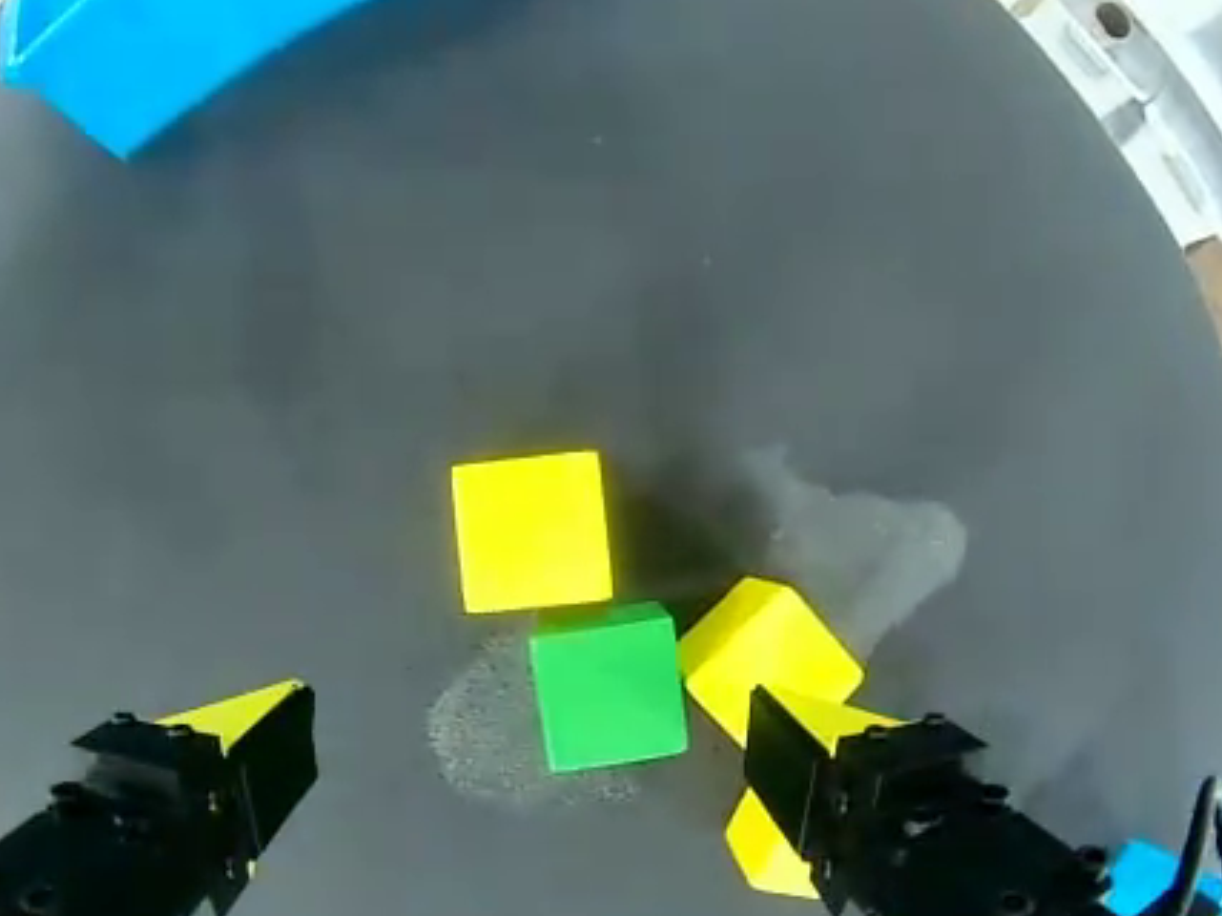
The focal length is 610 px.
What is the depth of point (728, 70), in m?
0.150
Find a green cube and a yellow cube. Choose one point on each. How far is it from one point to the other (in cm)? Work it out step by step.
Green cube: at (605, 671), depth ≈ 11.3 cm
Yellow cube: at (528, 513), depth ≈ 11.7 cm
Gap across the image ≈ 3.4 cm
Depth gap = 11.7 - 11.3 = 0.4 cm
Total distance = sqrt(gap across the image^2 + depth gap^2) = sqrt(3.4^2 + 0.4^2) = 3.4 cm
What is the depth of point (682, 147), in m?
0.149
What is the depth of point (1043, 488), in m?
0.136
